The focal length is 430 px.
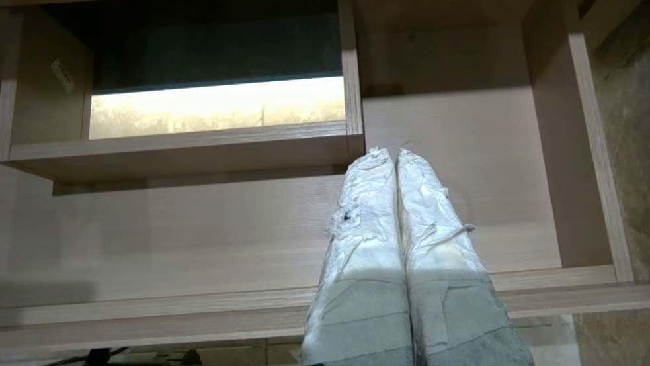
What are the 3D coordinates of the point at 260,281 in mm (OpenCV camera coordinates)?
(-85, 133, 582)

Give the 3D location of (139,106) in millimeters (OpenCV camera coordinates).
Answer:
(-287, -120, 691)

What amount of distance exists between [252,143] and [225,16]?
0.34 m

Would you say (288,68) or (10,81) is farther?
(288,68)

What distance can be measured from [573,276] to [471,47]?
367 millimetres

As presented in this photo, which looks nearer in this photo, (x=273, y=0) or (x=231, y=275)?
(x=231, y=275)

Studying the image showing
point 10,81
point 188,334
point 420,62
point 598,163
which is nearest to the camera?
point 188,334

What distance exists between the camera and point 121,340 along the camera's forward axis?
1.232 feet

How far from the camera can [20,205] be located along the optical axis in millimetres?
636

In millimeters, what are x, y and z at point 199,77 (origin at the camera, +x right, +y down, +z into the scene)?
(-199, -168, 703)

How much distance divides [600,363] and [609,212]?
0.39m

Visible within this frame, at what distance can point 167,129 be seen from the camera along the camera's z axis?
0.67 meters

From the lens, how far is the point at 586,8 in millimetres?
518

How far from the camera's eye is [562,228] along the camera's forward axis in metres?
0.54

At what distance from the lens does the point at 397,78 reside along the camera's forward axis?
2.072 feet

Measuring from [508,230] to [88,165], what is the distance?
0.55 meters

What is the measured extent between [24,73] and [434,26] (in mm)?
550

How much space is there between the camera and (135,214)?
0.62 meters

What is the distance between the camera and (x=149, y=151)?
514 millimetres

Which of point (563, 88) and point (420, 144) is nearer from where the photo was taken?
point (563, 88)

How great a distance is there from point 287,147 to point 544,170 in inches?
14.04

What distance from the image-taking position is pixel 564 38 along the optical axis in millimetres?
501

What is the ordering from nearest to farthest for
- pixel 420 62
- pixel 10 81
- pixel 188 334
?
pixel 188 334 → pixel 10 81 → pixel 420 62
